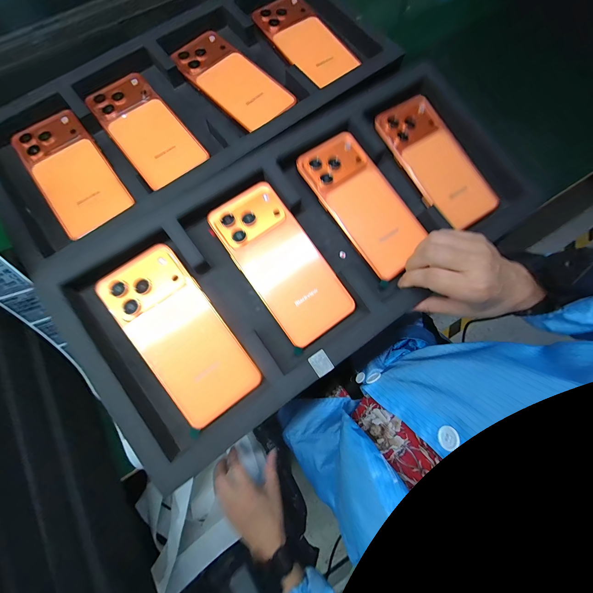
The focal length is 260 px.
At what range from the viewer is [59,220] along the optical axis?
11.01 inches

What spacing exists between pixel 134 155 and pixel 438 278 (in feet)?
1.138

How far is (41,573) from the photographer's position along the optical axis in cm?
24.1

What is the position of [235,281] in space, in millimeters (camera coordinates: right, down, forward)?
(-62, -15, 269)

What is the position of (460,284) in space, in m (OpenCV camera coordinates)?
(0.141, -0.010, 0.227)

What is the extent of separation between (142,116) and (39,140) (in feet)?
0.384

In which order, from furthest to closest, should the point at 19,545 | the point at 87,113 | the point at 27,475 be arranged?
the point at 87,113 > the point at 27,475 > the point at 19,545

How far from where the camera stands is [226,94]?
322 millimetres

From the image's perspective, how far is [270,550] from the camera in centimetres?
35.0

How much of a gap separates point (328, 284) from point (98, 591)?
15.39 inches

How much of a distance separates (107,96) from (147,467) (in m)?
0.404

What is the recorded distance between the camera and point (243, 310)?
265 millimetres

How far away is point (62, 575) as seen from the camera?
0.826 feet

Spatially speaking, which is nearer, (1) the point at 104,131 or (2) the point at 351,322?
(2) the point at 351,322

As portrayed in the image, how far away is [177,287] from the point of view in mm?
251

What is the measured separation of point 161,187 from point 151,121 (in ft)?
0.292

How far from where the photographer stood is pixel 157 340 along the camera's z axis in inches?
9.55

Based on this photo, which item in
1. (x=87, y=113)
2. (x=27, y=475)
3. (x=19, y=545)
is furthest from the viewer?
(x=87, y=113)

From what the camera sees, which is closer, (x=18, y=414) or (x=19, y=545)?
(x=19, y=545)

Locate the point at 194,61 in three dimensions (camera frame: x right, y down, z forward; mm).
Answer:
(-127, -293, 329)

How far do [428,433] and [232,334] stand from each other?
0.207 metres

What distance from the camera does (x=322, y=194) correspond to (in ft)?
0.928

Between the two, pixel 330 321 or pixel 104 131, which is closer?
pixel 330 321
